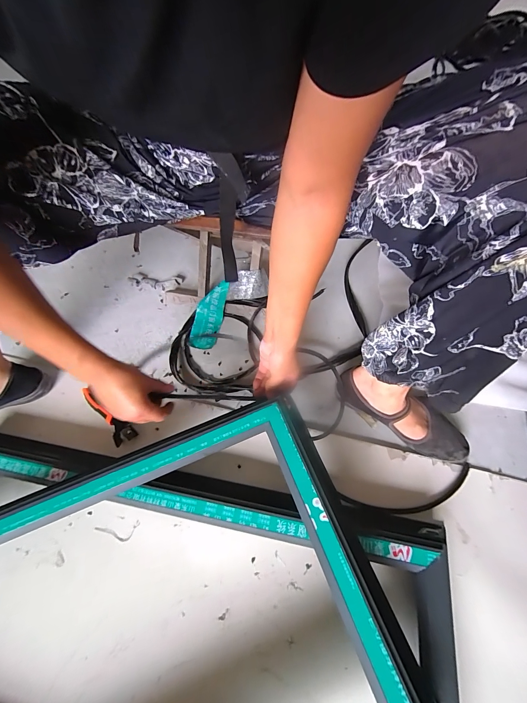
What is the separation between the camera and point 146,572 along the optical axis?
19.35 inches

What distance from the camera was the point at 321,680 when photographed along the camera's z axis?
1.361ft

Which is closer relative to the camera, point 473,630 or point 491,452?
point 473,630

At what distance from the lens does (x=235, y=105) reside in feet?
0.749

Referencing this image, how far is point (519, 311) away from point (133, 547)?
66.5cm

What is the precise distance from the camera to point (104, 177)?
0.375 metres

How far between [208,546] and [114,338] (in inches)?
19.74

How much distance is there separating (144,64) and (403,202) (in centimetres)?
26.6

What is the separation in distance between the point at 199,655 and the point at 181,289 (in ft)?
2.323

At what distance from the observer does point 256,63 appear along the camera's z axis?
0.196 metres

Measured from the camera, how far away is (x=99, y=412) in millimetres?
610

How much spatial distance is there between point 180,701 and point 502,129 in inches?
30.24

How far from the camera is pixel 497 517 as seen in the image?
0.490m

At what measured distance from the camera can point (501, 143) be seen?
0.825 feet

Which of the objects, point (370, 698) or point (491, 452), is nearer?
point (370, 698)

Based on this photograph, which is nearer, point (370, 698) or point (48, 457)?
point (370, 698)

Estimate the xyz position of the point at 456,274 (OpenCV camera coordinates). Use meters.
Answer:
(0.216, -0.086, 0.327)

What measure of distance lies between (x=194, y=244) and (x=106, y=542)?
735 mm

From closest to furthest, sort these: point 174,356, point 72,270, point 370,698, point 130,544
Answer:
point 370,698 → point 130,544 → point 174,356 → point 72,270

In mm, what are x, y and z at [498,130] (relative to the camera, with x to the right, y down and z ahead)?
(200, -188, 248)

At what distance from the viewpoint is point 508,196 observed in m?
0.261

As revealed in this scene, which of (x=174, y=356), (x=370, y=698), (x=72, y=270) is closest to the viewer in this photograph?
(x=370, y=698)

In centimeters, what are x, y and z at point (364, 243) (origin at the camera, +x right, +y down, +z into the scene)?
(26.7, -28.5, 77.0)
